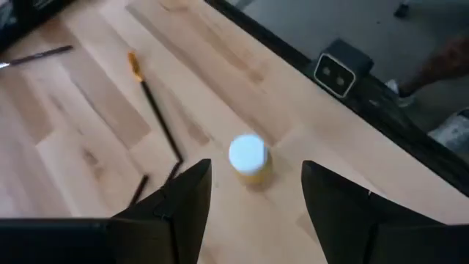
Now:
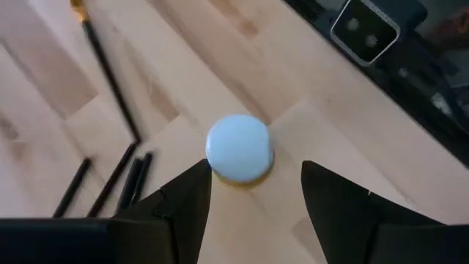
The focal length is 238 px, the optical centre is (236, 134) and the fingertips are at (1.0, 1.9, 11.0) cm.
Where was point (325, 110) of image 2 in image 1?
[315, 132]
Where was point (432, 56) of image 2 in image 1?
[381, 89]
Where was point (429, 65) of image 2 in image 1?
[383, 95]
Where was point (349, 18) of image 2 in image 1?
[323, 66]
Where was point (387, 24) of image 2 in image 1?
[346, 70]
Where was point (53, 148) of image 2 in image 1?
[121, 169]
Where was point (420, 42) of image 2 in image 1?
[371, 80]
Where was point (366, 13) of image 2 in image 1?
[332, 63]
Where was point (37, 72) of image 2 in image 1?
[110, 117]
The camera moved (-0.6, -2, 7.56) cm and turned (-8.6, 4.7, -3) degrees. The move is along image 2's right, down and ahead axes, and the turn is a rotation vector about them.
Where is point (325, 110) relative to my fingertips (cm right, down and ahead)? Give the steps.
Same point in image 1: (315, 132)
Lens distortion: small
Without the rotation = (315, 132) rotated by (8.6, -4.7, 3) degrees = (296, 100)
Disparity in x = 296 - 325 = -29 px
Pixels from centre = 296 - 236 = 60 px
Depth = (focal length * move right - pixels from centre * move ahead) / disparity = (238 * (-0.6) - 60 * 7.56) / (-29) = (-142.8 - 453.6) / (-29) = -596.4 / (-29) = 20.6 cm
Right of the camera = (x - centre x) * depth / focal length = (325 - 236) * 20.6 / 238 = 7.7 cm
Down from the camera = (y - centre y) * depth / focal length = (110 - 134) * 20.6 / 238 = -2.1 cm
From the fingertips = (right, down, depth) - fingertips = (7.7, -2.1, 20.6) - (1.0, 1.9, 11.0) = (6.7, -4.0, 9.6) cm
Would the fingertips close on that exact spot? no
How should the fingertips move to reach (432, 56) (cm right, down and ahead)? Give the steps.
Same point in image 1: (381, 89)
Lens distortion: small
Without the rotation = (381, 89) rotated by (8.6, -4.7, 3) degrees = (363, 61)
Disparity in x = 363 - 432 = -69 px
Pixels from centre = 363 - 236 = 127 px
Depth = (focal length * move right - pixels from centre * move ahead) / disparity = (238 * (-0.6) - 127 * 7.56) / (-69) = (-142.8 - 960.12) / (-69) = -1102.92 / (-69) = 16.0 cm
Right of the camera ~ 13.4 cm
Down from the camera ~ -5.3 cm
From the fingertips = (right, down, depth) - fingertips = (13.4, -5.3, 16.0) - (1.0, 1.9, 11.0) = (12.4, -7.2, 5.0) cm
Would the fingertips close on that exact spot? no
